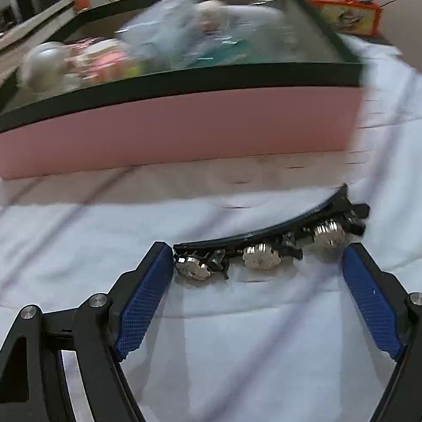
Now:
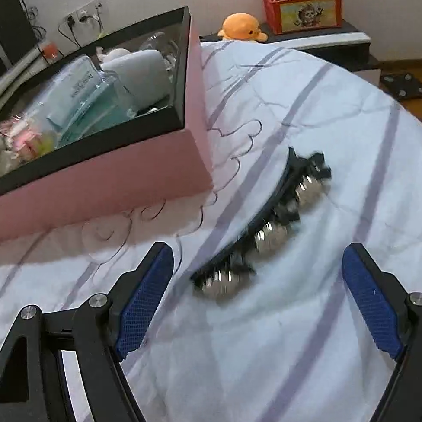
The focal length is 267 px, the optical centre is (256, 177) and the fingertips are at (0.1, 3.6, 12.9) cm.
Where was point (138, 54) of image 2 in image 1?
[257, 8]
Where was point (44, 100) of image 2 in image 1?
[153, 20]
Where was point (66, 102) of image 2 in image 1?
[174, 30]
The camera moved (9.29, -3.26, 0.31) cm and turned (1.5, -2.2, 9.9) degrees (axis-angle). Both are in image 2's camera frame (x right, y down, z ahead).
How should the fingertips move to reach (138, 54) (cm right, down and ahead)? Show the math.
Match in image 1: (257, 8)
Lens distortion: too large to triangulate
Depth by eye ≈ 19.9 cm
Right of the camera ≈ -10.3 cm
Down from the camera ≈ -10.7 cm
From the fingertips = (right, down, depth) - fingertips = (-10.3, -10.7, 19.9) - (0.1, 3.6, 12.9) = (-10.4, -14.3, 7.0) cm
Between the fingers? no
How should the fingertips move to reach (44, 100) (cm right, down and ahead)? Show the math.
Match in image 1: (153, 20)
Lens distortion: too large to triangulate
Depth by eye ≈ 17.0 cm
Right of the camera ≈ -18.3 cm
Down from the camera ≈ -6.7 cm
From the fingertips = (right, down, depth) - fingertips = (-18.3, -6.7, 17.0) - (0.1, 3.6, 12.9) = (-18.4, -10.3, 4.1) cm
Between the fingers? no
